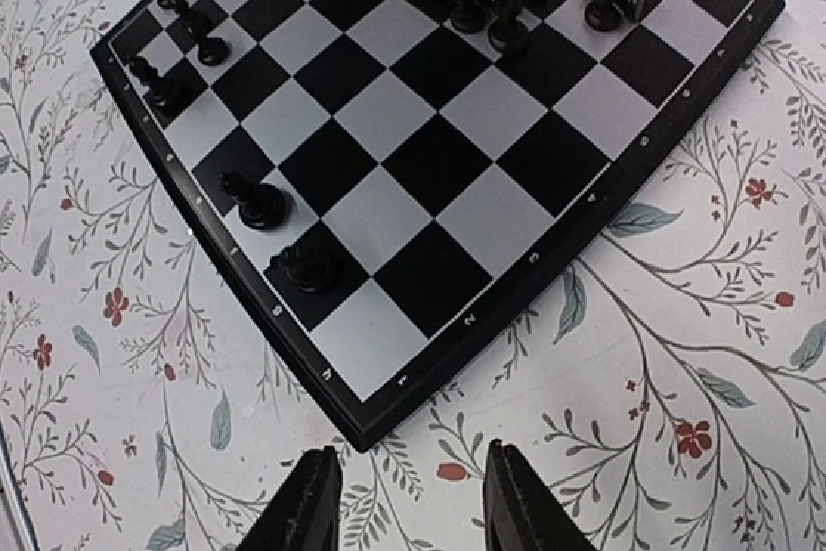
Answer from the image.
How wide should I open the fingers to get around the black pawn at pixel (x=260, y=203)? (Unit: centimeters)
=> 1.5 centimeters
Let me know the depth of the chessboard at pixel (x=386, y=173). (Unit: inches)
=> 7.7 inches
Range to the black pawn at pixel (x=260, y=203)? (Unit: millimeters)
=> 192 millimeters
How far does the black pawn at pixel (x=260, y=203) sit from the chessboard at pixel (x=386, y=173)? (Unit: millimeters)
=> 51 millimeters
